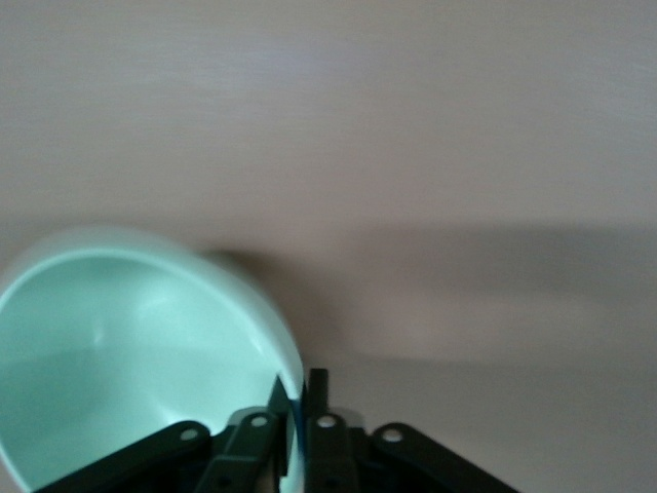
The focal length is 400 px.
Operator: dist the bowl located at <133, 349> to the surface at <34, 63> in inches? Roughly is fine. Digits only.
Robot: 5
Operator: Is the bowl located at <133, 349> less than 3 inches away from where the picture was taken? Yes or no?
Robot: no
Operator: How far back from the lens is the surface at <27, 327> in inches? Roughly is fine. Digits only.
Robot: 6
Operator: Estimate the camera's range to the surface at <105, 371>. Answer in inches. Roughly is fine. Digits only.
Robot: 7
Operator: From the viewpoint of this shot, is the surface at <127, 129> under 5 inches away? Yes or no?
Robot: no
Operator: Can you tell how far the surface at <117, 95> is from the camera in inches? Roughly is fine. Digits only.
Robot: 7
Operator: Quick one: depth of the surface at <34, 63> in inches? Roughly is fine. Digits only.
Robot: 7
